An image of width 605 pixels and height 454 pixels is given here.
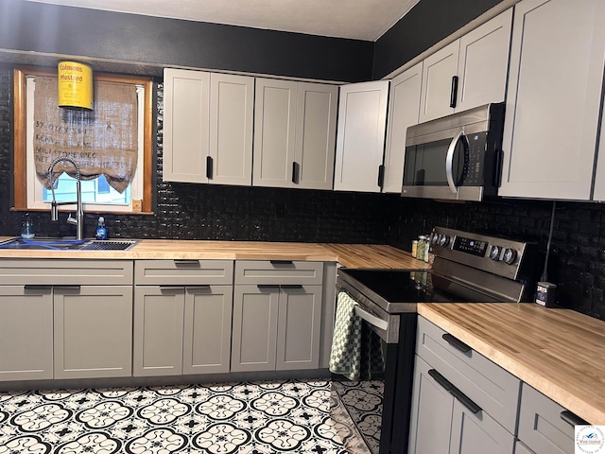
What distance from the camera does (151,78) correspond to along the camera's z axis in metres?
2.94

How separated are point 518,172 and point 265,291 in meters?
1.69

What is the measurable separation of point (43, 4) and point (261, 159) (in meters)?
1.67

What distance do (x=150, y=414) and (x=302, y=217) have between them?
1743mm

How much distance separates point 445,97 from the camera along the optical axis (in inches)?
79.3

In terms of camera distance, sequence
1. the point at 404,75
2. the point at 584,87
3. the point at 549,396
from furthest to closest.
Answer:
the point at 404,75 → the point at 584,87 → the point at 549,396

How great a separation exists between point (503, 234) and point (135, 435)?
85.8 inches

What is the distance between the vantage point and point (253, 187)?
3.15m

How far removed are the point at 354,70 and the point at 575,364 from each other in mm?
2453

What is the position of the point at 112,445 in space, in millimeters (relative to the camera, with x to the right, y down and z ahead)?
(-952, 1100, 1988)

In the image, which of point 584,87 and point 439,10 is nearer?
point 584,87

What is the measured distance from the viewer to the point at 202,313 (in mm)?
2582

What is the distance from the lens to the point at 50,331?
2412mm

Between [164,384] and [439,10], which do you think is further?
[164,384]

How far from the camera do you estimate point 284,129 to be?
2.87m

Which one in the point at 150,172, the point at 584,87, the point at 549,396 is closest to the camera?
the point at 549,396

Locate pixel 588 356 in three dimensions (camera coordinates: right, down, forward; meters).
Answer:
(0.82, 0.37, 1.14)

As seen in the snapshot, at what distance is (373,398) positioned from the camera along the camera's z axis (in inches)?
66.7

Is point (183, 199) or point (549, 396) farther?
point (183, 199)

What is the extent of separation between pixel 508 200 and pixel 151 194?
2.43 meters

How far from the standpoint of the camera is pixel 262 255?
2.61 metres

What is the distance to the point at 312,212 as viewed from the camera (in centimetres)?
326

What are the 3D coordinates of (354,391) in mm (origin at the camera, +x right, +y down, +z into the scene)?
(250, 780, 1883)
